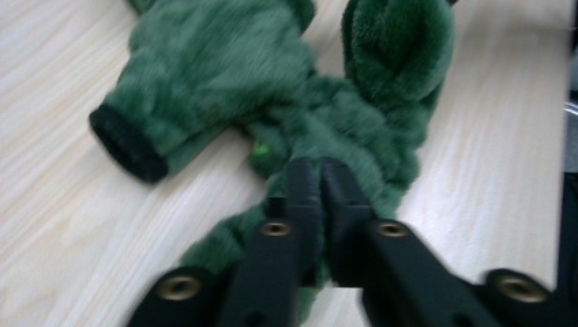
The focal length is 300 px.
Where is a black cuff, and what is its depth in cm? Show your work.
Position in the image: (126, 145)
Endpoints: (93, 111), (161, 179)
Span in pixels = √((161 − 93)² + (179 − 111)²) = 96 px
Real span ≈ 4.8 cm
Depth = focal length × real span / span in pixels = 300 × 4.8 / 96 = 15.0 cm
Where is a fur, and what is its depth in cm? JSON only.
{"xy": [330, 134], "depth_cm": 16.1}
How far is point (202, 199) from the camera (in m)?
0.171
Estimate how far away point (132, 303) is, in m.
0.145
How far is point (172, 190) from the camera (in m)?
0.172
